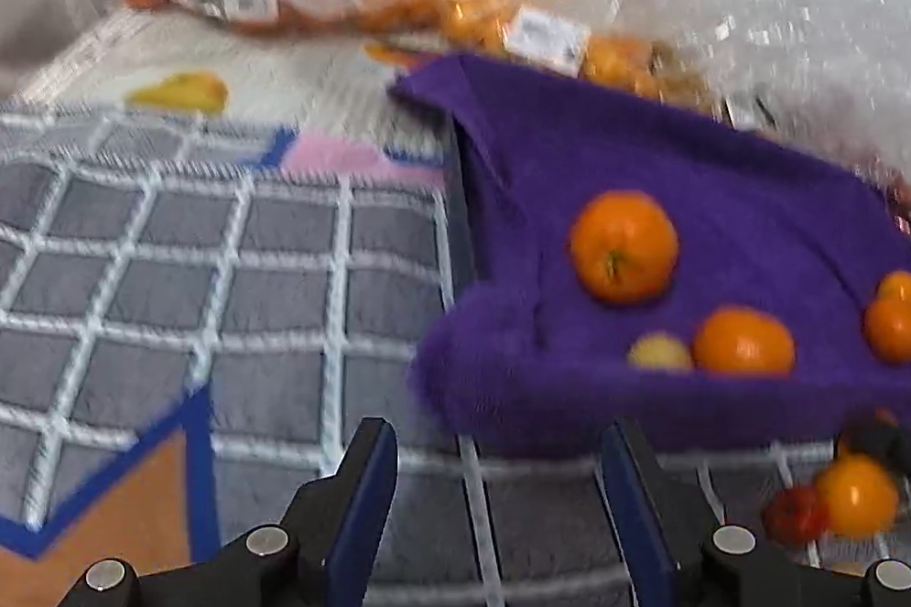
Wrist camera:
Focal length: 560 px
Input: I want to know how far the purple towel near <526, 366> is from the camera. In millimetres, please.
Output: 150 millimetres
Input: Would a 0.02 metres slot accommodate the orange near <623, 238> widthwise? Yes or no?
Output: no
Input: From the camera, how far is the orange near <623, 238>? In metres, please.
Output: 0.201 metres
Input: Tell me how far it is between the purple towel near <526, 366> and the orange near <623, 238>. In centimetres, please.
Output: 7.5 centimetres
